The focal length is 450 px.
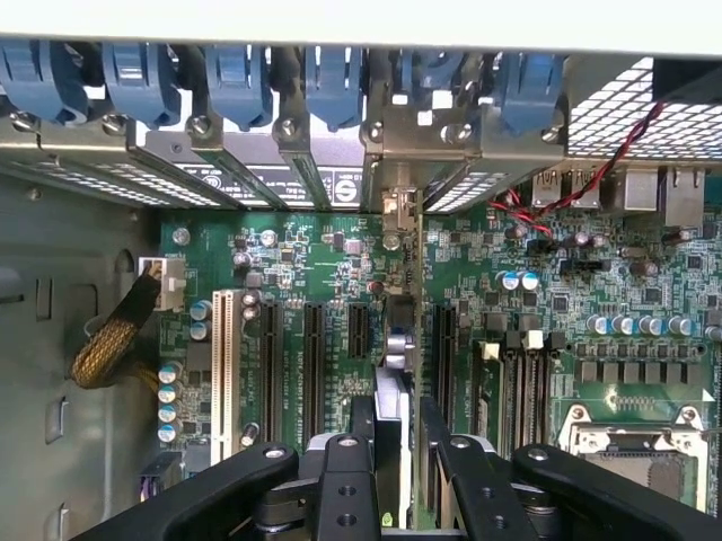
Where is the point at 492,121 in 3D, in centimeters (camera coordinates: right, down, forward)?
(3.0, -3.5, 10.0)

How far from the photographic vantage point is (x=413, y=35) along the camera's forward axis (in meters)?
0.061

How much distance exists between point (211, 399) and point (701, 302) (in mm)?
243

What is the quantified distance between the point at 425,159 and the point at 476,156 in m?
0.012

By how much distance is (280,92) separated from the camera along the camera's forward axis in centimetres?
9.9

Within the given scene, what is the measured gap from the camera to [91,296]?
17.1cm

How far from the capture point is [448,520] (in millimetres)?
91

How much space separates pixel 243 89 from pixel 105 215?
0.395ft

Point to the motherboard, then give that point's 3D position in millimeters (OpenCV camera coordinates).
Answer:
(305, 255), at (-26, -10, 213)

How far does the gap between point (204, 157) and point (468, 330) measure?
0.488 ft

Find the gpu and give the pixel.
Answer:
(397, 349)

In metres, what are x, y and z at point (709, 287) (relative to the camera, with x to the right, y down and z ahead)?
(0.172, 0.006, 0.216)

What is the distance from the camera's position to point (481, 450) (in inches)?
4.11

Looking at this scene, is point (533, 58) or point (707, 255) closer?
point (533, 58)

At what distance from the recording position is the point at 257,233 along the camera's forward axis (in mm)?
212

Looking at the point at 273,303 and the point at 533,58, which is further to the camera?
the point at 273,303

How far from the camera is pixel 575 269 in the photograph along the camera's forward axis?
210 mm

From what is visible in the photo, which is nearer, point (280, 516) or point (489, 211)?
point (280, 516)

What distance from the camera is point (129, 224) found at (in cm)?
19.7
